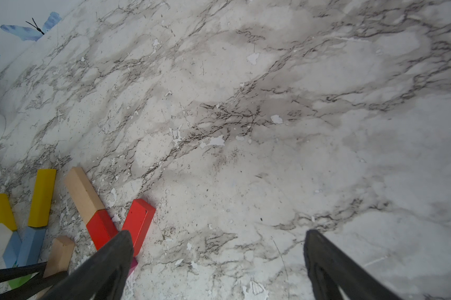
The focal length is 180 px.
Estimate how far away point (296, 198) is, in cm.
17.9
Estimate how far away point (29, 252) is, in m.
0.286
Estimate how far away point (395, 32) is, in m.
0.173
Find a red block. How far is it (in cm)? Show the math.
Pixel: (137, 222)
Endpoints: (124, 222), (147, 231)
Size in the image = √((147 - 124)² + (231 - 222)²) = 25 px
True size ≈ 3.2 cm
Distance = focal length × true size / size in the image = 180 × 3.2 / 25 = 23.0 cm
